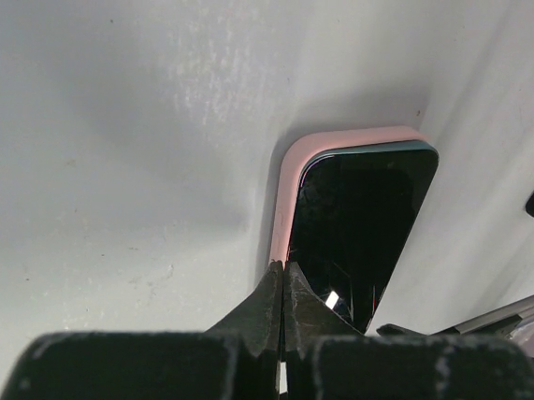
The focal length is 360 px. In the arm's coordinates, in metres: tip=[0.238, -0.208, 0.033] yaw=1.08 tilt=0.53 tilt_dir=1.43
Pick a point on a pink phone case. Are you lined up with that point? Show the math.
Pink phone case: at (310, 145)
Where the gripper would land: (267, 244)
Gap right in the picture ~ 0.020 m
Gap up in the picture ~ 0.043 m
Picture right, in the arm's axes = (cos(yaw), sin(yaw)) = (cos(1.08), sin(1.08)) = (0.471, 0.882)
Picture up, in the arm's axes = (-sin(yaw), cos(yaw)) = (-0.882, 0.471)
Move = gap right * picture right + gap up * picture up = 0.020 * (0.471, 0.882) + 0.043 * (-0.882, 0.471) = (-0.029, 0.038) m
Goal = tip + move = (0.238, -0.208) + (-0.029, 0.038) = (0.209, -0.170) m
Length of the move = sqrt((-0.029)**2 + 0.038**2) = 0.048 m
Lined up (within 0.02 m)? 0.048 >= 0.02, so no
